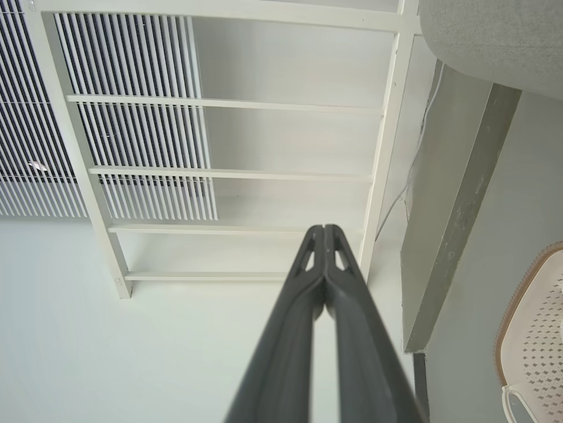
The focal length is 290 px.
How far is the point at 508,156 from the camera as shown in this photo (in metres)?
0.584

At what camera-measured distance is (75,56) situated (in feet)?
2.456

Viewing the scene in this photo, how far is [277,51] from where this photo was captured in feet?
2.956

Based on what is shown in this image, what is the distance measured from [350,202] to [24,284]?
1.242m

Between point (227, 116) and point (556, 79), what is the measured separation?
939 mm

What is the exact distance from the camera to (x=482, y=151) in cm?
61.7

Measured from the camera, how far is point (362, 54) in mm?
884

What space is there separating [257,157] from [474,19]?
2.890ft

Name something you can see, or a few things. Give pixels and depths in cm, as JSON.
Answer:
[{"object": "basket", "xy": [544, 329], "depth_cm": 39.9}]

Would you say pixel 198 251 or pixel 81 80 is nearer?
pixel 81 80

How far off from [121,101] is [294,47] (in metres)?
0.521

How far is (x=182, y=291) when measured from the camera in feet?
3.522

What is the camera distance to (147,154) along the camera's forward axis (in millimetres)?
866

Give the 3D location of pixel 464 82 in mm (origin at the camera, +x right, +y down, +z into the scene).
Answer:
(454, -320, 652)

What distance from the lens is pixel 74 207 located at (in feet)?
3.821

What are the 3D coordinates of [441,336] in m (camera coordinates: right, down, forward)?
(0.513, 0.402, 0.858)
